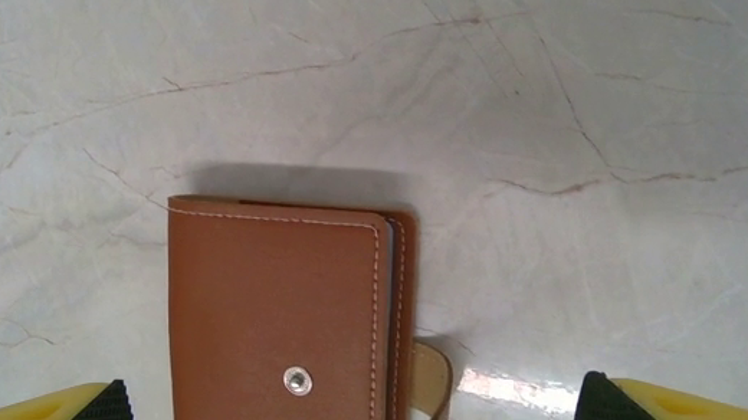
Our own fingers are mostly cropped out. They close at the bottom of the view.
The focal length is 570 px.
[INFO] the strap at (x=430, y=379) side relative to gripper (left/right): right
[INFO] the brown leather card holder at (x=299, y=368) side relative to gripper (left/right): left
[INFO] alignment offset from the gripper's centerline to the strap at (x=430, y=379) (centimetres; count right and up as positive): (2.4, -5.4)
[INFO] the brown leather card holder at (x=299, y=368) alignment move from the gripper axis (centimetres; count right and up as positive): (-1.5, -4.8)
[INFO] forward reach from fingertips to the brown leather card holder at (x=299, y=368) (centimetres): 6.1
